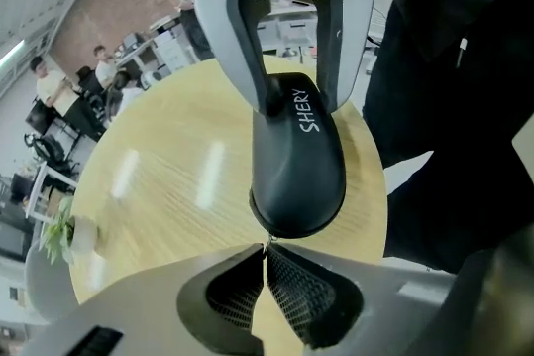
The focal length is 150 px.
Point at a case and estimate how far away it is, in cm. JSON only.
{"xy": [298, 165], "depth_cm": 10.8}
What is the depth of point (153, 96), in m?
0.30
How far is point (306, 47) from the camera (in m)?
1.61
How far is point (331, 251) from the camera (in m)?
0.11
